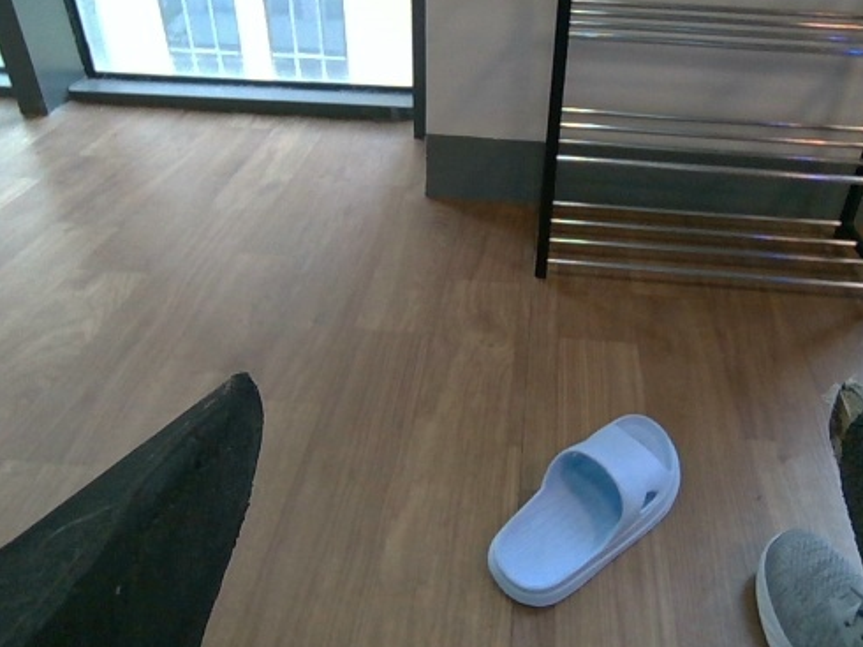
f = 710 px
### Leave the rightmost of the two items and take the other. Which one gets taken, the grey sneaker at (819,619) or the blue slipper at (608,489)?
the blue slipper

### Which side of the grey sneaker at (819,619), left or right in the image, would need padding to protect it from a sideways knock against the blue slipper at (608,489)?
left

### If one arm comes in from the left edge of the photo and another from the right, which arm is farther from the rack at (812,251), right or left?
left

